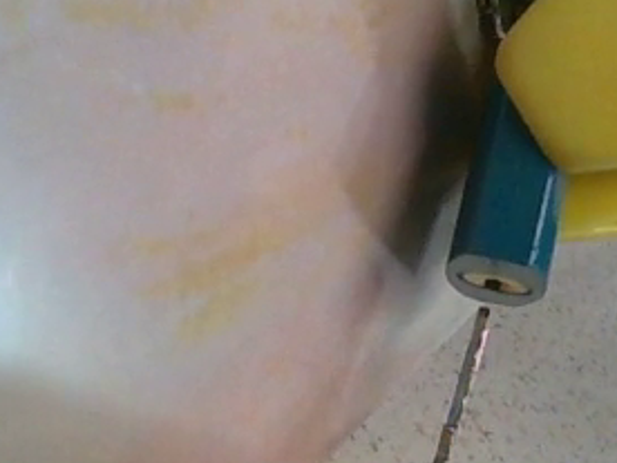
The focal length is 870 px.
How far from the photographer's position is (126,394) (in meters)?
0.063

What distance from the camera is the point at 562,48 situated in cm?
8.0

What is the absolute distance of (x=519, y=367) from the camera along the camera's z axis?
1.030 feet

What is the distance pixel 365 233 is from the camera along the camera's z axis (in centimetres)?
8.5

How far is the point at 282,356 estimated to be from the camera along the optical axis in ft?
0.259

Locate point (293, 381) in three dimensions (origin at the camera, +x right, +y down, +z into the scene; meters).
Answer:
(-0.001, 0.014, 0.082)

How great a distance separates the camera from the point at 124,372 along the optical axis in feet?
0.204

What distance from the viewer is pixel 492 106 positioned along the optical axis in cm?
8.8

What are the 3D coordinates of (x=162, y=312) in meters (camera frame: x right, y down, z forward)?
(-0.010, 0.006, 0.064)

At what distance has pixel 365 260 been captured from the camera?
0.285 feet

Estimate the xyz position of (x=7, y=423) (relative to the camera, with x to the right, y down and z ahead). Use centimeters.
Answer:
(-1.8, 1.2, 5.4)

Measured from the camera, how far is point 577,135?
8.0 cm
